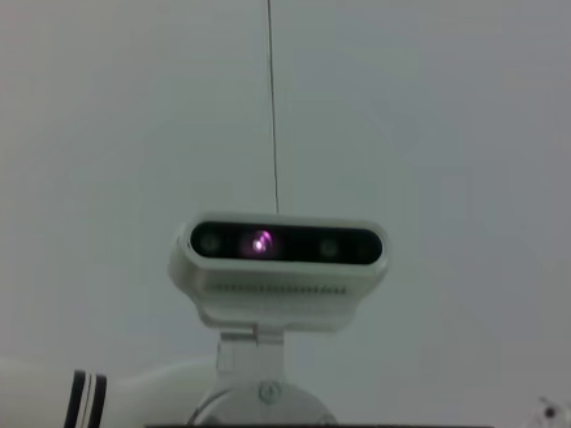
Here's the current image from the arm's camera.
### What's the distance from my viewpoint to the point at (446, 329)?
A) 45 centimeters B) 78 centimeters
B

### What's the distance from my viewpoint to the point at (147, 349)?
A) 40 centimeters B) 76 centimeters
B

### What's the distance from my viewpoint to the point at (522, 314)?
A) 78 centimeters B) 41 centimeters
A

